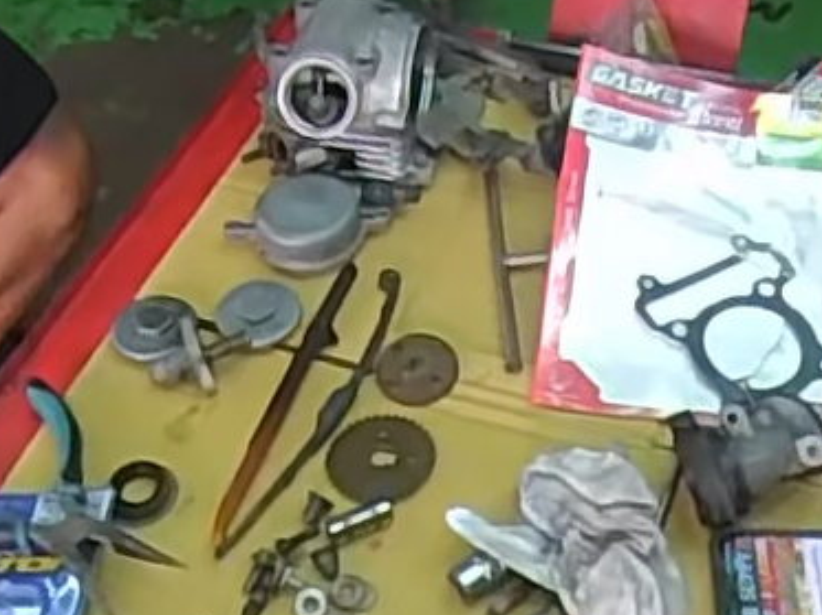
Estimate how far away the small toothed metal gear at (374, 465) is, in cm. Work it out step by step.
Endpoints: (325, 459), (436, 459)
True size ≈ 6.5 cm
Apparent size = 436 − 325 = 111 px
Focal length ≈ 1300 px
Depth = focal length × true size ÷ apparent size = 1300 × 6.5 ÷ 111 = 76.1 cm
